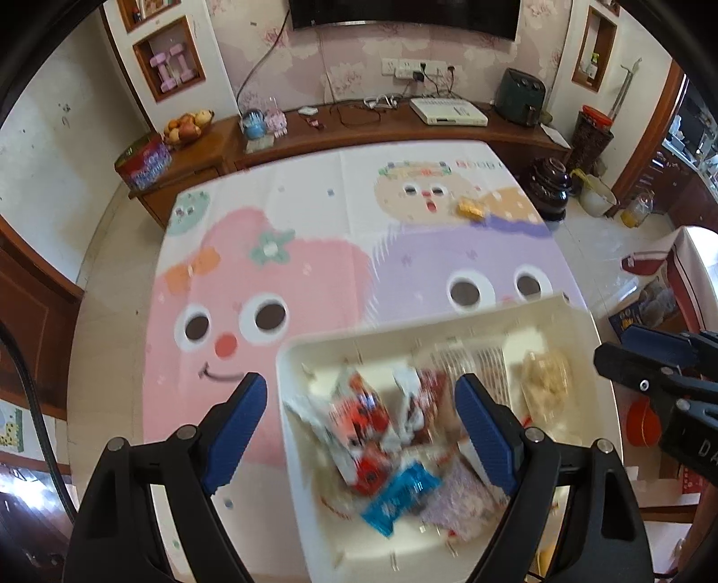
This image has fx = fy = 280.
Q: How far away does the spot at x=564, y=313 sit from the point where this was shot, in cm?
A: 24.8
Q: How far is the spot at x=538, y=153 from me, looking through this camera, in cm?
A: 105.9
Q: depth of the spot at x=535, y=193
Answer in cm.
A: 106.0
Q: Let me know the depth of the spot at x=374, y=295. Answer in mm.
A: 333
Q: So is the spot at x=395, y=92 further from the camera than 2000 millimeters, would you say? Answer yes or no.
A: No
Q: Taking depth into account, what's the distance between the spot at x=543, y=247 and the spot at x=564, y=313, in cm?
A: 15.1
